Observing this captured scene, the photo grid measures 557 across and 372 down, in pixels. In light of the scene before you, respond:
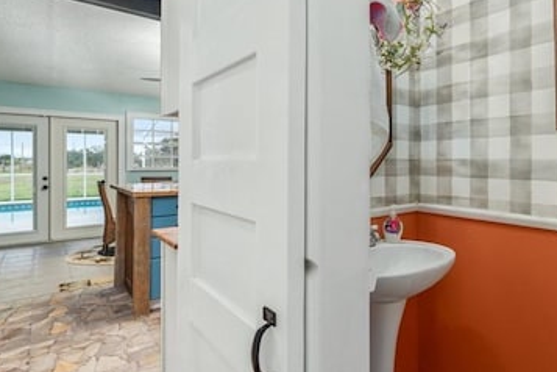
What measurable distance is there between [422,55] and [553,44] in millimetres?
567

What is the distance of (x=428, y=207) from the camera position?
5.80 feet

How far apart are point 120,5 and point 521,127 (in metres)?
3.26

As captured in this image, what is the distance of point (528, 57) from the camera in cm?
130

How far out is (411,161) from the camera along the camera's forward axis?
1.83 m

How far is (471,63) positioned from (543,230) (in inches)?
31.4

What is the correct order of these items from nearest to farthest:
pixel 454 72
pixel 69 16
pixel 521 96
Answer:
pixel 521 96
pixel 454 72
pixel 69 16

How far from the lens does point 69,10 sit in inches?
146

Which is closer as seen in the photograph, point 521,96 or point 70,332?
point 521,96

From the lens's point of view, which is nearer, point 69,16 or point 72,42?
point 69,16

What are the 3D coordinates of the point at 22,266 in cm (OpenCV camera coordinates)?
(-290, 91, 525)

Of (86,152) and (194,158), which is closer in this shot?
(194,158)

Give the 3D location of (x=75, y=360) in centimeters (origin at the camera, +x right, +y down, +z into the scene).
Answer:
(-116, 104, 266)

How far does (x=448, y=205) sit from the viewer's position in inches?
66.5

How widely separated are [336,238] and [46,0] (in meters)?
3.93

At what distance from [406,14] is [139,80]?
5589 millimetres

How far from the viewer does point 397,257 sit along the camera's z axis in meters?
1.49

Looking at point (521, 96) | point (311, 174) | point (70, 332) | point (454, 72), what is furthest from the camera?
point (70, 332)

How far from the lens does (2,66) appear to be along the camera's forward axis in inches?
225

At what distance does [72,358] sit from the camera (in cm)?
268

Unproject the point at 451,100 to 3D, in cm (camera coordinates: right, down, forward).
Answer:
(85, -42, 163)

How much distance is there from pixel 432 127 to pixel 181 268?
1301 mm

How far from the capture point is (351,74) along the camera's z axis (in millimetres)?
608
